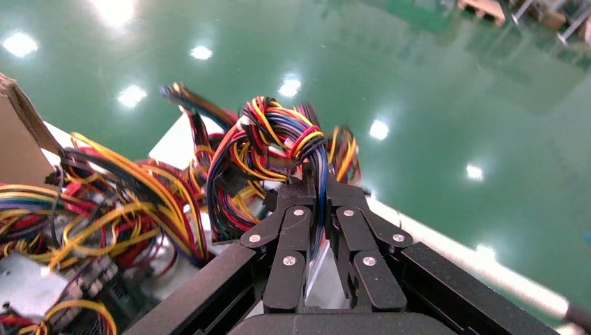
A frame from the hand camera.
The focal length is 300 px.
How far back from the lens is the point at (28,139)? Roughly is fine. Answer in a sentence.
Relative to the camera, the point at (28,139) sits at a depth of 31 centimeters.
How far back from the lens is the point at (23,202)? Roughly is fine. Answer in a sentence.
Relative to the camera, the point at (23,202) sits at a depth of 23 centimeters.
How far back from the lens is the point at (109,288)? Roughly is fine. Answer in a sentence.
Relative to the camera, the point at (109,288) sits at a depth of 21 centimeters.
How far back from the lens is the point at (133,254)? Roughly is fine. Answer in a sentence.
Relative to the camera, the point at (133,254) sits at a depth of 24 centimeters.
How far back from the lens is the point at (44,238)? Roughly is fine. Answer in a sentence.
Relative to the camera, the point at (44,238) sits at a depth of 25 centimeters.
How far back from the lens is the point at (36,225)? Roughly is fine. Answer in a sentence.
Relative to the camera, the point at (36,225) sits at a depth of 24 centimeters.
